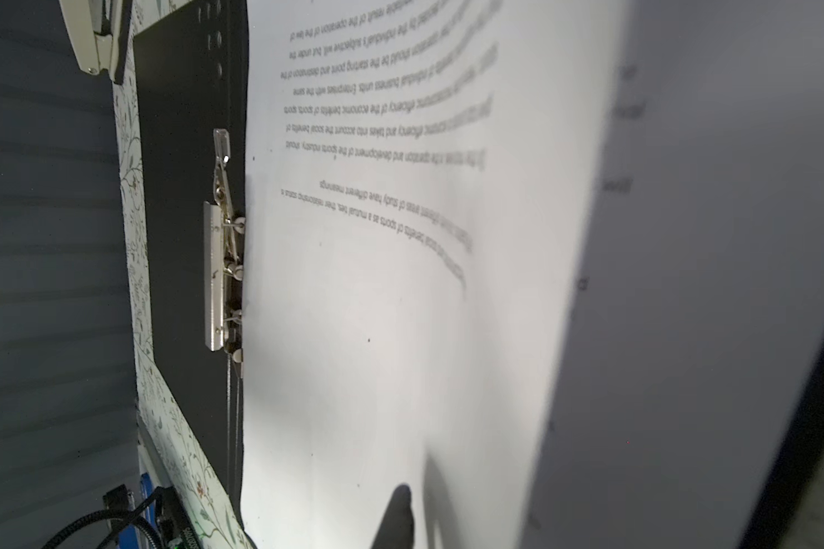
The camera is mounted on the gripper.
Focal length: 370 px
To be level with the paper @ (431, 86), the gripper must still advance 48 mm.
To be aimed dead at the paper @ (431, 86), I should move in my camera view up.
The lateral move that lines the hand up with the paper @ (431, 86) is 2 mm right.
